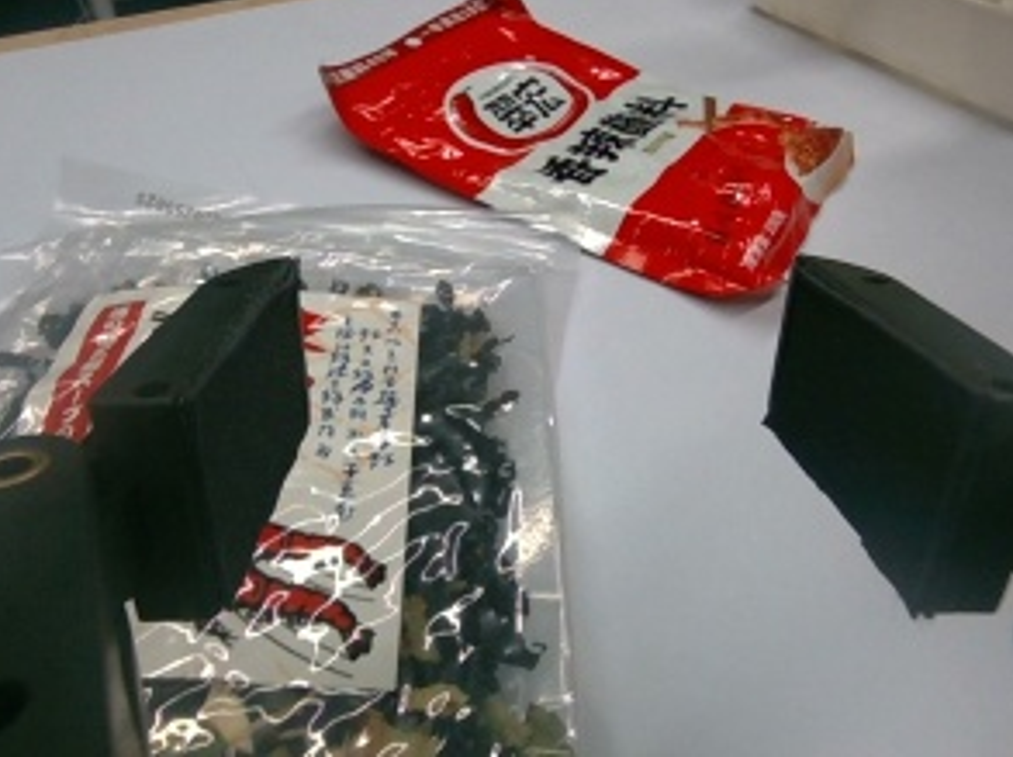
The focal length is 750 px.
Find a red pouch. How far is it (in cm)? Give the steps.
Position in the image: (592, 136)
Endpoints: (377, 49), (808, 229)
Size in pixels = √((808 − 377)² + (229 − 49)²) = 467 px
Real size ≈ 21.6 cm
Depth = focal length × real size / size in pixels = 750 × 21.6 / 467 = 34.7 cm
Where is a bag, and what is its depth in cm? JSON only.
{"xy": [364, 447], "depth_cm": 18.5}
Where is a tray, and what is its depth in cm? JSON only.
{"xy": [969, 32], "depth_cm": 37.2}
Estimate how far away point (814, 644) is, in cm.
17.9
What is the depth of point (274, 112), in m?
0.36
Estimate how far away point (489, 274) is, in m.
0.26
